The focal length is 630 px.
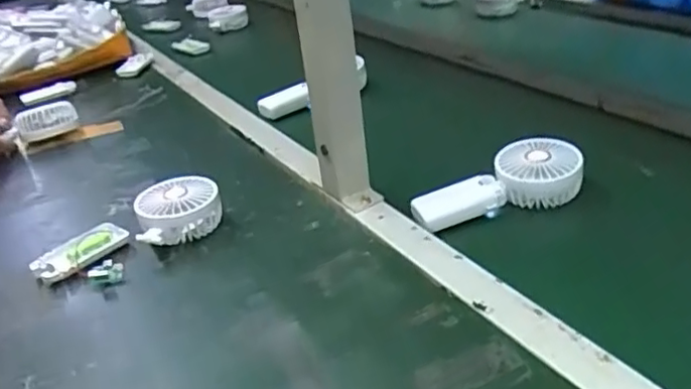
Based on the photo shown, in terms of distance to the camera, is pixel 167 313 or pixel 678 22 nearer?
pixel 167 313

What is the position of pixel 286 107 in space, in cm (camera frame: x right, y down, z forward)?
(-8.8, -13.0, 94.8)

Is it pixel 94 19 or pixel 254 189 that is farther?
pixel 94 19

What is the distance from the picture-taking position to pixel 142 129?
93.5 cm

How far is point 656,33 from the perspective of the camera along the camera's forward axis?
1.17 metres

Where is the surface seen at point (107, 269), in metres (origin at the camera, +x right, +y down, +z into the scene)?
(-0.232, 0.073, 0.618)

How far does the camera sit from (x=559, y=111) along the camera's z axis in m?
0.84

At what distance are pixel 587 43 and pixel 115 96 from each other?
914mm

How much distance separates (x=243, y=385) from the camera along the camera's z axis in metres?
0.48

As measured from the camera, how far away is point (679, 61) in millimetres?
1125

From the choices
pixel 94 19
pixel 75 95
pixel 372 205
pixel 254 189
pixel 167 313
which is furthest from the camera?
pixel 94 19

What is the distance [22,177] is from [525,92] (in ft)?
2.22

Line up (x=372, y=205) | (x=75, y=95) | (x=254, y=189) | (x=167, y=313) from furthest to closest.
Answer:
(x=75, y=95) → (x=254, y=189) → (x=372, y=205) → (x=167, y=313)

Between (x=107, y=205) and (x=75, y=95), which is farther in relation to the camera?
(x=75, y=95)

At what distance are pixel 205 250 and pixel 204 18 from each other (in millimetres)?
918

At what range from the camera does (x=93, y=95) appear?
1.07 metres

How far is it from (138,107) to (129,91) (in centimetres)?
7.8

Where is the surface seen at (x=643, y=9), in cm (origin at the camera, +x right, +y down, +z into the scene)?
(56.3, -34.9, 119.9)

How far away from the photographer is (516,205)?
2.189 feet

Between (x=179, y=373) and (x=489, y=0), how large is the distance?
106.0 cm

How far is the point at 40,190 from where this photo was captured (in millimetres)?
811

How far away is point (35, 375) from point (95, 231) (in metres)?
0.18

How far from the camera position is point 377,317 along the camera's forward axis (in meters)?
0.53
